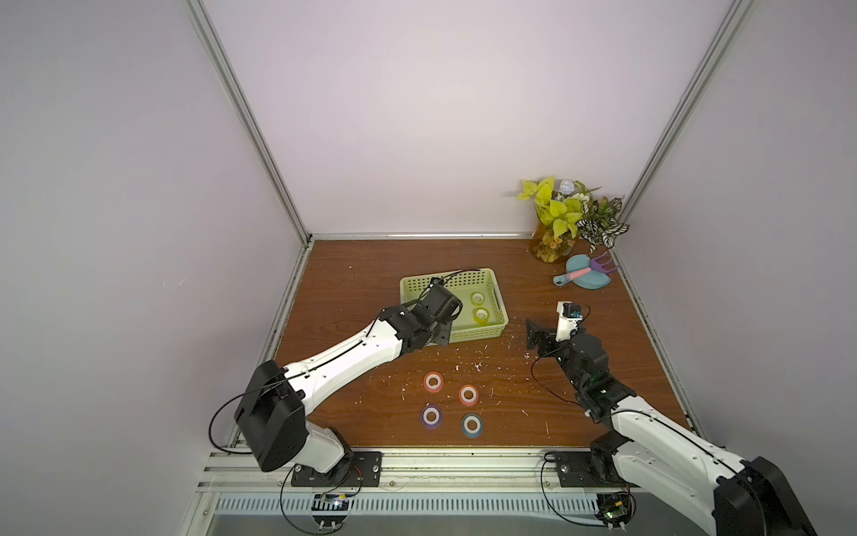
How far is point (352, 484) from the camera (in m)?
0.732
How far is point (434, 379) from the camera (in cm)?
88.3
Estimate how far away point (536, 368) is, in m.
0.753
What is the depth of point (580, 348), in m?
0.635
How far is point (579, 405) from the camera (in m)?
0.643
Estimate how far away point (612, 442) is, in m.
0.660
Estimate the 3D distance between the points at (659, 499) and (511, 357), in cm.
43.3
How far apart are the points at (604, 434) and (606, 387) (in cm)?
14.5
